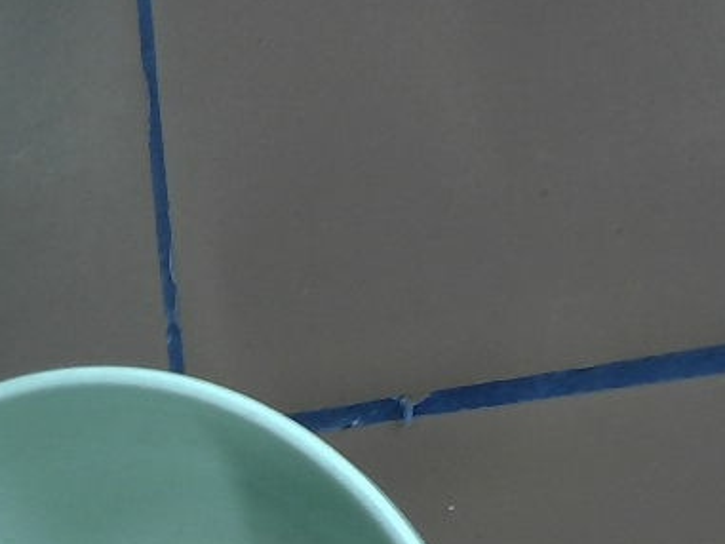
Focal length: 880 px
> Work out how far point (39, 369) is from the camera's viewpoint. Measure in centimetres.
49.5 centimetres
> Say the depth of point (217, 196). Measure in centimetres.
43.6 centimetres
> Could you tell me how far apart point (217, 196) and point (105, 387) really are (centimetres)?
27.0 centimetres
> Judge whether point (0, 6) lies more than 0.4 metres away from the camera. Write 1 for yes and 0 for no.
1
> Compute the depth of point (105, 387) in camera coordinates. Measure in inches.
6.8 inches
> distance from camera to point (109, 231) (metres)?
0.475 metres
